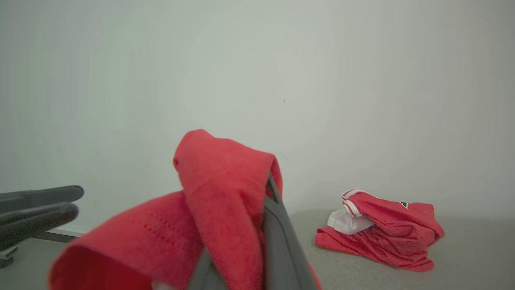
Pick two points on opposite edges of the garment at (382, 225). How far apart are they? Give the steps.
Physical span: about 10.7 cm
Opposite edges: (373, 259), (389, 201)
Apparent span = sqrt((389 - 373)^2 + (259 - 201)^2) = 60 px
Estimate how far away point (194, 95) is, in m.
0.56
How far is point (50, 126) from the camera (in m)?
0.59
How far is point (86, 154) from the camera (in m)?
0.62
